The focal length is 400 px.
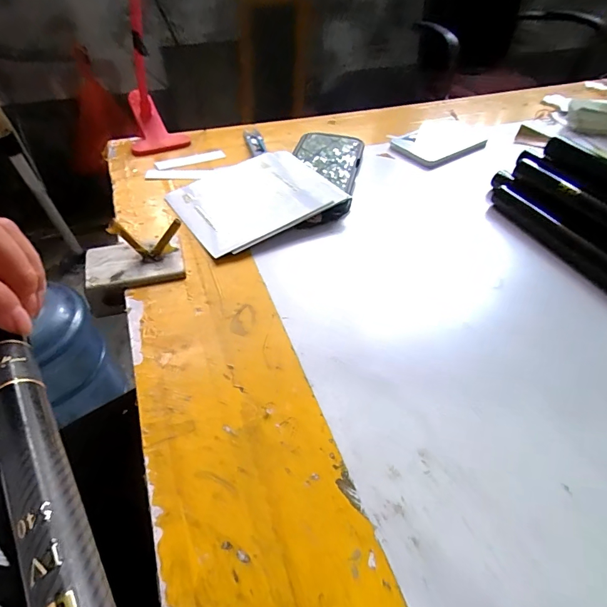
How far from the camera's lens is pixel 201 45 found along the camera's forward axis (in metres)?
1.334

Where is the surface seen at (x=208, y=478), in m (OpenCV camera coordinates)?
(-0.056, 0.103, 0.235)

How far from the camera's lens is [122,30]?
3.939 feet

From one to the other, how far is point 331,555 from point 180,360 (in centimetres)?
15.9

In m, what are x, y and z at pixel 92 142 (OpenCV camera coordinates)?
(-0.693, -0.528, 1.319)

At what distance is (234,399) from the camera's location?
271 mm

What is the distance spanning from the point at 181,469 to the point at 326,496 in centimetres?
8.7

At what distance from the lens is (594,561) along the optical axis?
21.3cm

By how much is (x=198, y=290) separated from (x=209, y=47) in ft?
4.387

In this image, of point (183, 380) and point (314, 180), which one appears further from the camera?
point (314, 180)

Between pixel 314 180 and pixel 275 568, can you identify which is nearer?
pixel 275 568

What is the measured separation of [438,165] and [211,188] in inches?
10.91

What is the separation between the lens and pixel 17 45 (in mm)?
1151

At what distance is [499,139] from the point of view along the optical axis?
551 millimetres

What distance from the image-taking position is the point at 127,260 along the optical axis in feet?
1.163

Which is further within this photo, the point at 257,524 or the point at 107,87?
the point at 107,87

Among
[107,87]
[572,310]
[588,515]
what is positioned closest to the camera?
[588,515]

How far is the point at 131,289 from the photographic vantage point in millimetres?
335

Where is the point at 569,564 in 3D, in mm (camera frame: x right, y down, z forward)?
(140, 137, 211)

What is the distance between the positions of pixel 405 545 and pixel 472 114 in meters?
0.608

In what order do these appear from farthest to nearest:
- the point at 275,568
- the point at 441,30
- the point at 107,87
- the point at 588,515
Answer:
the point at 107,87, the point at 441,30, the point at 588,515, the point at 275,568

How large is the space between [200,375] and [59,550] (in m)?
0.163

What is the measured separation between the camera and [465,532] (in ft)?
0.720
